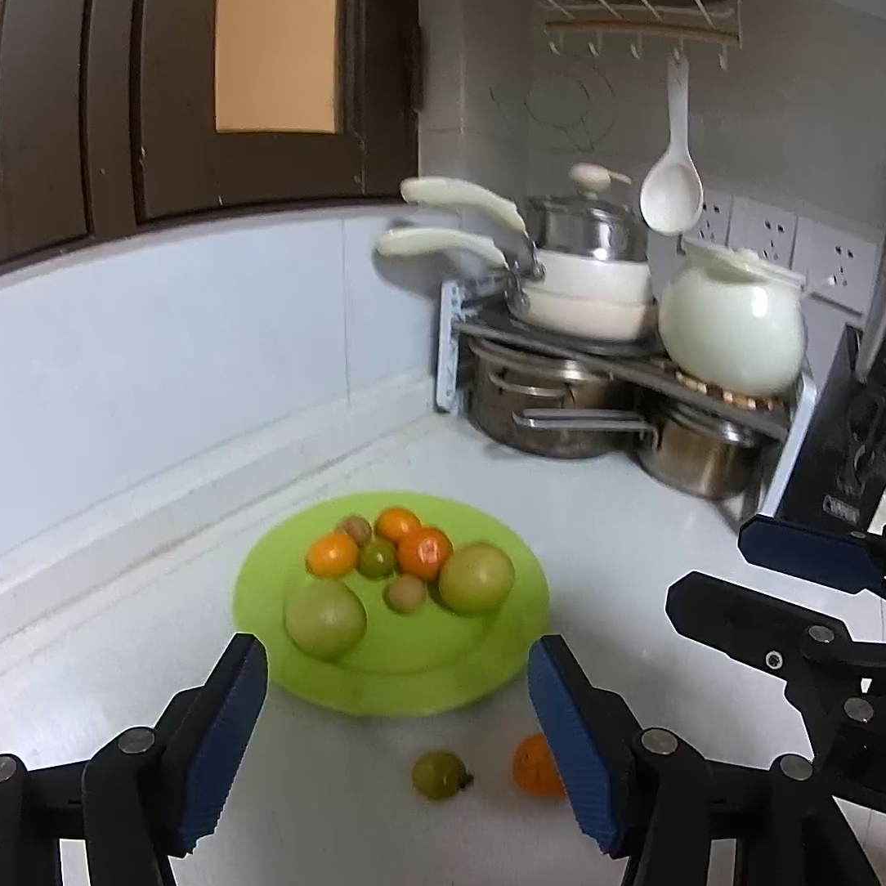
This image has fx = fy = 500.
Operator: I'm about to grab the lime-green plate located at 427,661. How wide is it?
Robot: 21.9 centimeters
Operator: Estimate depth: the white ladle located at 673,190.
Robot: 38.8 centimeters
Operator: How far away from the viewer does the lime-green plate located at 427,661 sit?
Robot: 31.5 centimeters
